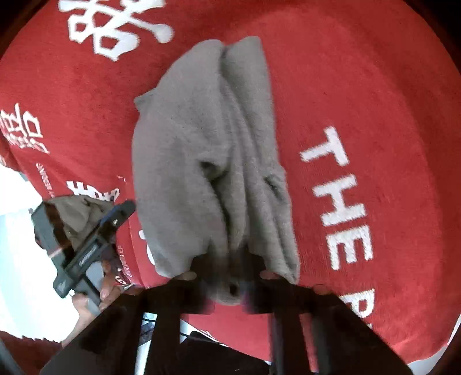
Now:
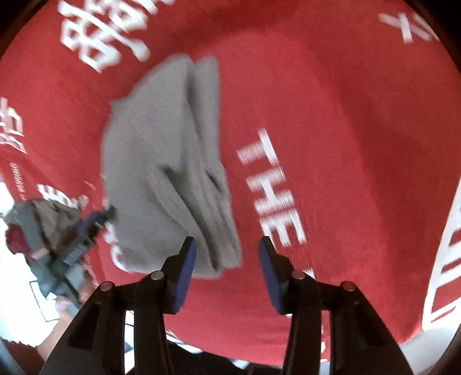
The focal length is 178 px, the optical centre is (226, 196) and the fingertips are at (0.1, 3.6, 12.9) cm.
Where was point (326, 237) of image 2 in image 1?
[392, 255]
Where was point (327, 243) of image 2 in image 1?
[392, 260]
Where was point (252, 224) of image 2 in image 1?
[315, 237]
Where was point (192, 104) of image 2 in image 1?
[236, 91]
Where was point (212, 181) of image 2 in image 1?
[268, 184]
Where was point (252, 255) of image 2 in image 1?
[311, 271]
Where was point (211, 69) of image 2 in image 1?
[252, 50]
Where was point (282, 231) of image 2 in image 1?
[349, 247]
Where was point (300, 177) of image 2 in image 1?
[372, 186]
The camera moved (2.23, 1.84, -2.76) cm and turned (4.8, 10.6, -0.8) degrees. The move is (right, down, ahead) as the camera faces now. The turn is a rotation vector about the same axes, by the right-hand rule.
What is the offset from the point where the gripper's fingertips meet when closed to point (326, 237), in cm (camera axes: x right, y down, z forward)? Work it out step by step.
Match in image 1: (392, 255)
Lens distortion: too large to triangulate
Depth by eye: about 12.5 cm
Right of the camera: about 8.2 cm
Down from the camera: about 3.3 cm
Offset = (right, down, depth) - fingertips = (8.2, 3.3, 12.5) - (0.1, 3.6, 12.9) = (8.1, -0.3, -0.4) cm
Would closing now pinch that exact spot? no
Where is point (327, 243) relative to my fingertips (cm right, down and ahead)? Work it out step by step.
Match in image 1: (392, 260)
Lens distortion: too large to triangulate
Depth by eye: about 12.4 cm
Right of the camera: about 8.2 cm
Down from the camera: about 3.8 cm
Offset = (right, down, depth) - fingertips = (8.2, 3.8, 12.4) - (0.1, 3.6, 12.9) = (8.1, 0.2, -0.5) cm
Would closing now pinch that exact spot? no
